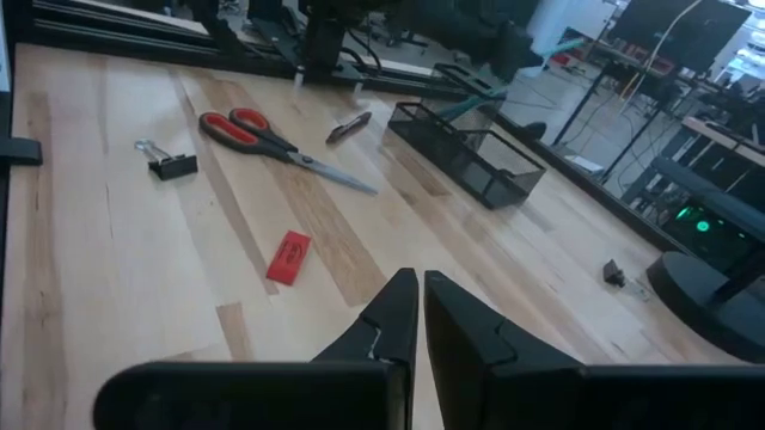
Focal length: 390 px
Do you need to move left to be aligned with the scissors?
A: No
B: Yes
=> B
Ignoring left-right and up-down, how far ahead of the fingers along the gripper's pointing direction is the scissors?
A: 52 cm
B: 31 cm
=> B
